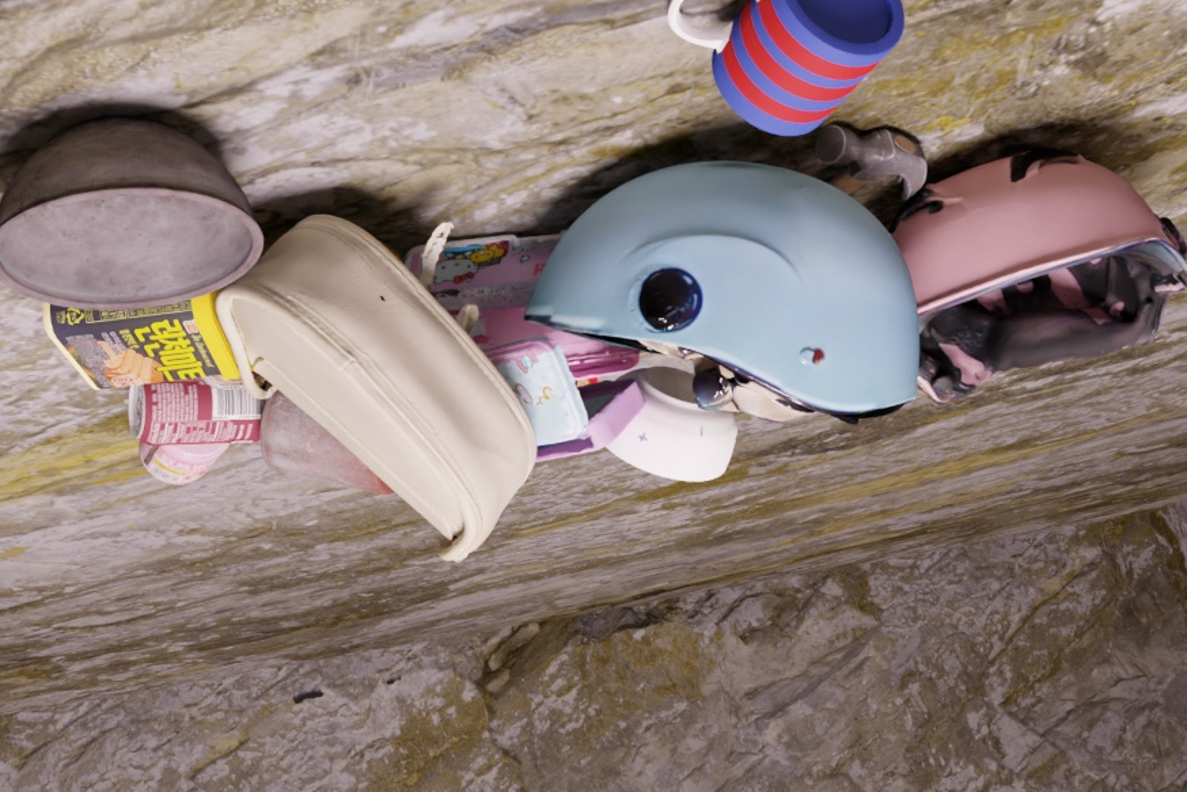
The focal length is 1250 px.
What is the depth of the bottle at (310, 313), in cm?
91.3
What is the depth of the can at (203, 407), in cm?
102.3
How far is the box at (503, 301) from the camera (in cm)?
96.5
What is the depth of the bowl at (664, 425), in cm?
92.7
